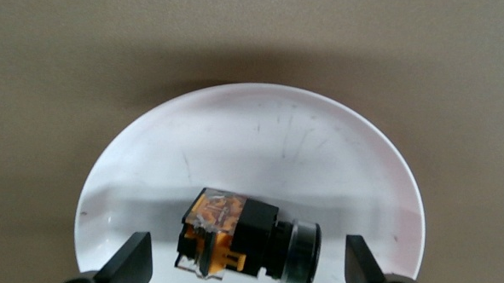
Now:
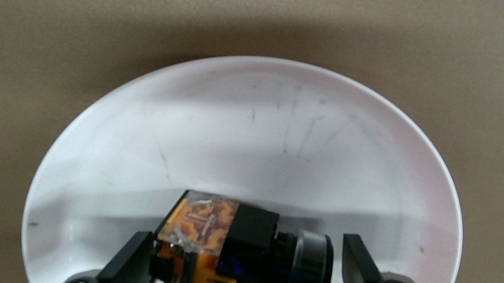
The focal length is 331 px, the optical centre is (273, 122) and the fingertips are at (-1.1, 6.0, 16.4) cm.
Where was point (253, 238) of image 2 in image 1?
[258, 224]
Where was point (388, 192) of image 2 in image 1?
[365, 189]
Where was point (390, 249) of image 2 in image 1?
[369, 237]
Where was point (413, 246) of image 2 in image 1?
[388, 236]
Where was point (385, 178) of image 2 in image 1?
[363, 178]
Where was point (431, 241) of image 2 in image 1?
[401, 231]
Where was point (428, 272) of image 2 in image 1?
[400, 256]
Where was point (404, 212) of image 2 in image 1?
[379, 207]
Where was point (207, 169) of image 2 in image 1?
[221, 170]
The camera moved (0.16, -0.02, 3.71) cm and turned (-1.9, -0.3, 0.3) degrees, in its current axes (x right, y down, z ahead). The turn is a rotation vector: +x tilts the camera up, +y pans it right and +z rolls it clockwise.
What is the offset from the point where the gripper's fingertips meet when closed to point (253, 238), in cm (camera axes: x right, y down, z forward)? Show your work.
Same point in image 1: (258, 224)
Lens distortion: small
Corrected for the turn = (258, 224) rotated by (1.9, 0.3, -0.3) degrees = (260, 212)
Shift in y = 212 − 238 = -26 px
Pixels from centre = 212 − 122 = 90 px
Depth = (focal length × move down − pixels from centre × move ahead) ÷ shift = (331 × (-0.02) − 90 × 3.71) ÷ (-26) = (-6.62 − 333.9) ÷ (-26) = -340.52 ÷ (-26) = 13.1 cm
Right of the camera = (x − centre x) × depth ÷ focal length = (253 − 273) × 13.1 ÷ 331 = -0.8 cm
Down from the camera = (y − centre y) × depth ÷ focal length = (238 − 122) × 13.1 ÷ 331 = 4.6 cm
Offset = (right, down, depth) − fingertips = (-0.8, 4.6, 13.1) − (-1.1, 6.0, 16.4) = (0.3, -1.4, -3.3) cm
Between the fingers? maybe
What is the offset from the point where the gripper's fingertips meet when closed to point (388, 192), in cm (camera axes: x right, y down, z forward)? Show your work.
Same point in image 1: (365, 189)
Lens distortion: small
Corrected for the turn = (365, 189) rotated by (1.9, 0.3, -0.3) degrees = (367, 177)
Shift in x = 367 − 388 = -21 px
Pixels from centre = 367 − 273 = 94 px
Depth = (focal length × move right − pixels from centre × move ahead) ÷ shift = (331 × 0.16 − 94 × 3.71) ÷ (-21) = (52.96 − 348.74) ÷ (-21) = -295.78 ÷ (-21) = 14.1 cm
Right of the camera = (x − centre x) × depth ÷ focal length = (388 − 273) × 14.1 ÷ 331 = 4.9 cm
Down from the camera = (y − centre y) × depth ÷ focal length = (192 − 122) × 14.1 ÷ 331 = 3.0 cm
Offset = (right, down, depth) − fingertips = (4.9, 3.0, 14.1) − (-1.1, 6.0, 16.4) = (6.0, -3.0, -2.3) cm
Between the fingers? no
